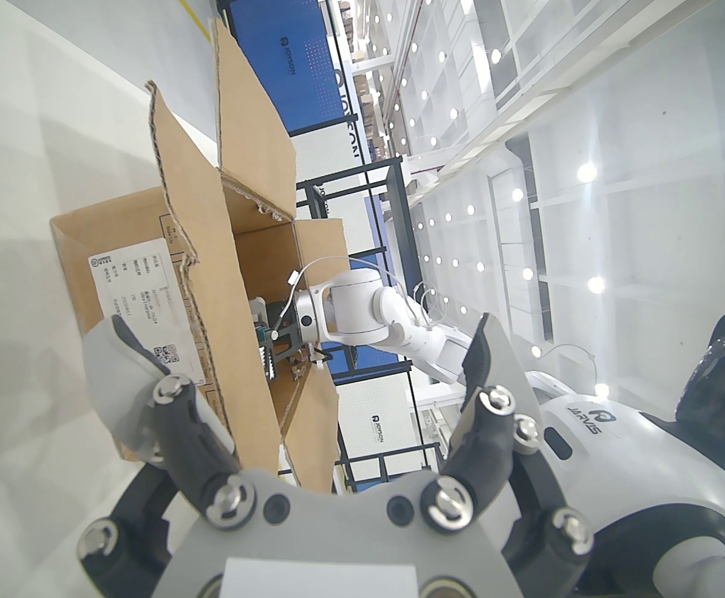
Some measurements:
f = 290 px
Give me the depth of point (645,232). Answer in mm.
Depth: 3675 mm.
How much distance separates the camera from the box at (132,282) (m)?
Its depth is about 0.230 m.
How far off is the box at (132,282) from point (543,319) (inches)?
It comes to 240.6 in.
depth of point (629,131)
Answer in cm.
The camera is 354.5 cm from point (629,131).
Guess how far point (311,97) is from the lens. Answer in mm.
Approximately 2938 mm.
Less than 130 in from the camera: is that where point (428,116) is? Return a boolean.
False
